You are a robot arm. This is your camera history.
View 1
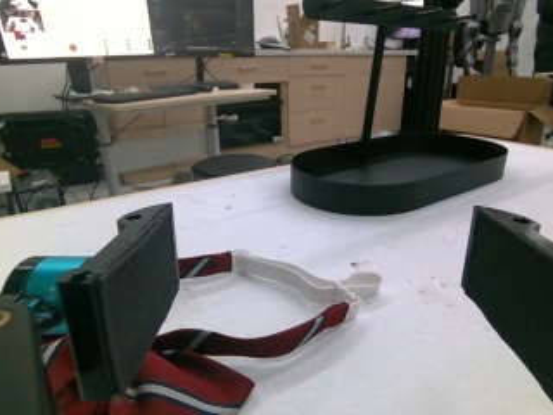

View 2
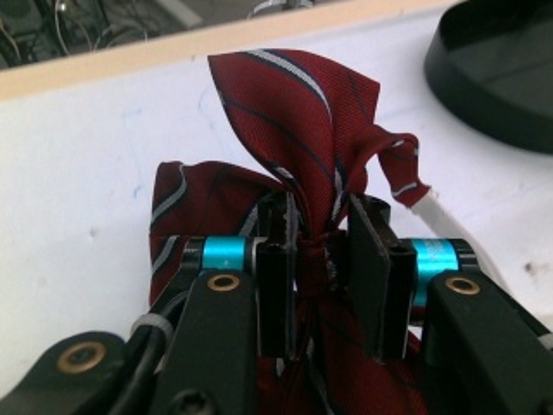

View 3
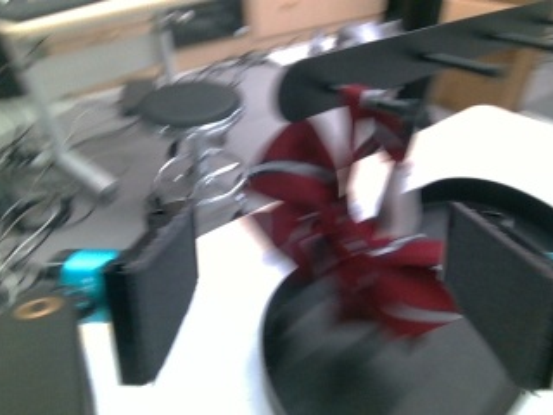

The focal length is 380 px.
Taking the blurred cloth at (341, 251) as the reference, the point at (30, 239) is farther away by 42.0 inches.
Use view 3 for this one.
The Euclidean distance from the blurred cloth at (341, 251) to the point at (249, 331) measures 4.5 inches.
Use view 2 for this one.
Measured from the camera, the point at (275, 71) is 3.4 inches away.
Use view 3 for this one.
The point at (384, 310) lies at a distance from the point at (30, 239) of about 54.6 inches.
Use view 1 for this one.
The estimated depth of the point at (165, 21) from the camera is 67.5 inches.
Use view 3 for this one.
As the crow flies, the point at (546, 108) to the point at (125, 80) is 97.9 inches.
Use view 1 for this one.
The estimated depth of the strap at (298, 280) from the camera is 9.0 inches.
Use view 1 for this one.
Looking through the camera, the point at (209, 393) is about 6.1 inches away.
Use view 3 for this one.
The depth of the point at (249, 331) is 10.6 inches.
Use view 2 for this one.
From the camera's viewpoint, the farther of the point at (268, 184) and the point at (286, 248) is the point at (268, 184).
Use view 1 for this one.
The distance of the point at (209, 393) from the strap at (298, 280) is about 3.6 inches.
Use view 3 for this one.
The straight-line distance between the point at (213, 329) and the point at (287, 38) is 120.0 inches.
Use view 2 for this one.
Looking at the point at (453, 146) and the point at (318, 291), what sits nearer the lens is the point at (318, 291).
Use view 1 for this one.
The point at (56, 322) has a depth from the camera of 2.8 inches.
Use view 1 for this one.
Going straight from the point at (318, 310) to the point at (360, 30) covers 153.2 inches.
